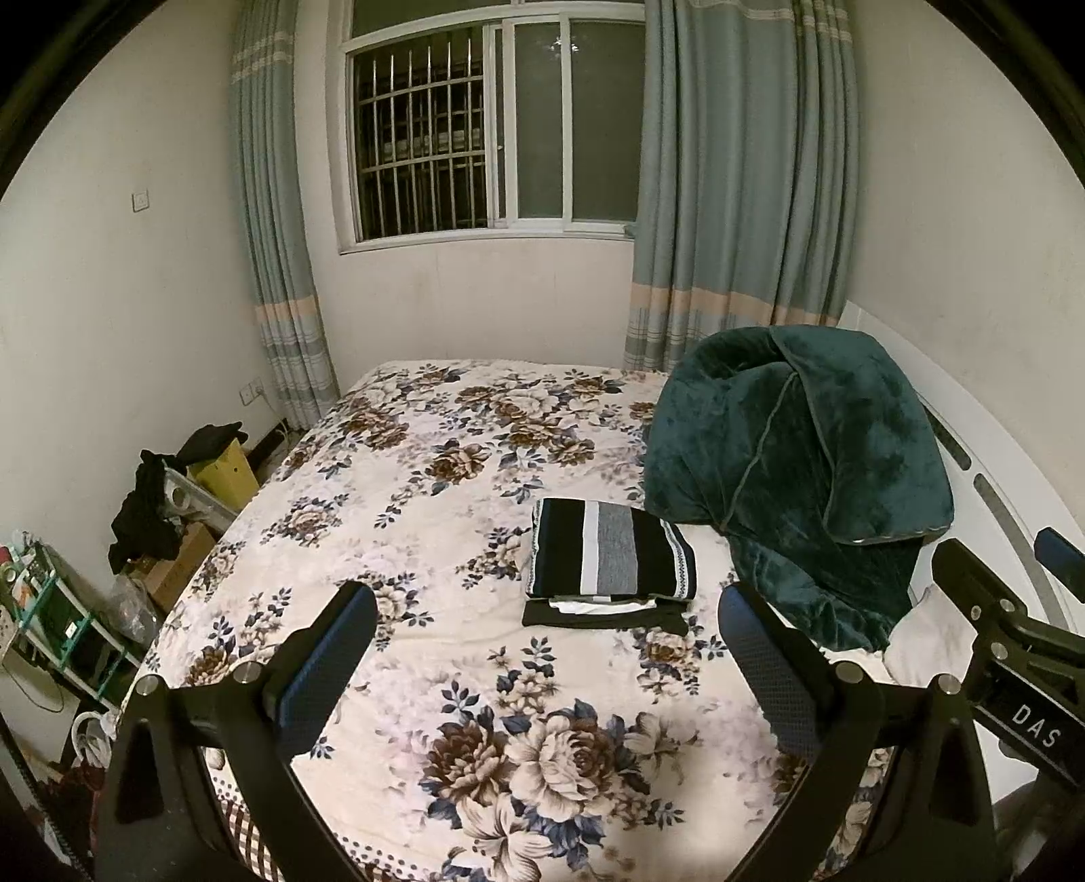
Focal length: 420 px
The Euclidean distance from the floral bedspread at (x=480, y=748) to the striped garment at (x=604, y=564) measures 15.3 in.
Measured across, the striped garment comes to 11.9 in.
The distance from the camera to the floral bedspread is 21.8 in.
